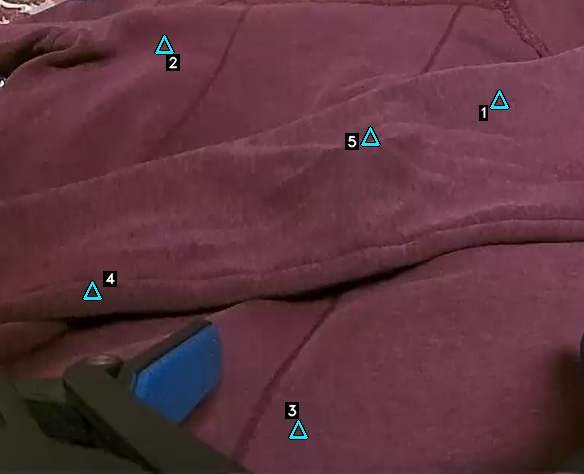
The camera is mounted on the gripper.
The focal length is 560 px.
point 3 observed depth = 0.156 meters
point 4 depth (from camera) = 0.193 meters
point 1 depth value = 0.265 meters
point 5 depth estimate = 0.255 meters
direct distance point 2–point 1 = 0.205 meters
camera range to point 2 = 0.332 meters
